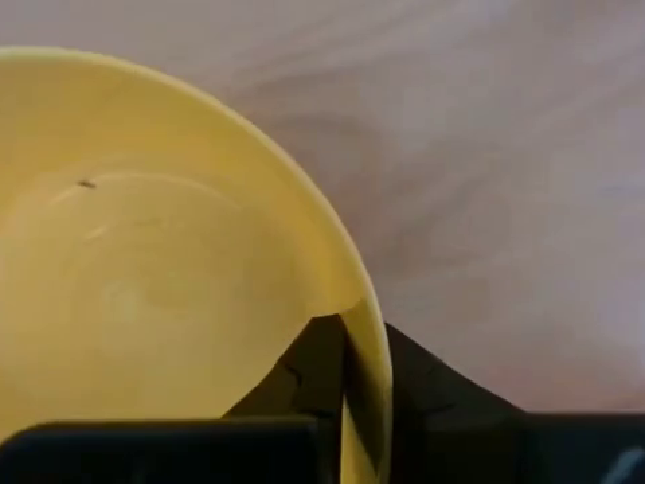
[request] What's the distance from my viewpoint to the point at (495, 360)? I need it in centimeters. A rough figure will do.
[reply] 13
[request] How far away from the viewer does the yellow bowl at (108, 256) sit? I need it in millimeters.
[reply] 114
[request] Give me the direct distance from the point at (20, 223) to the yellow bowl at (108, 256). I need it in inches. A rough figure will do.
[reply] 1
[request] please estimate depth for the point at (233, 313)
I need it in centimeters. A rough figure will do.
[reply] 12
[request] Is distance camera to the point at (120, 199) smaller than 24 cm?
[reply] Yes.
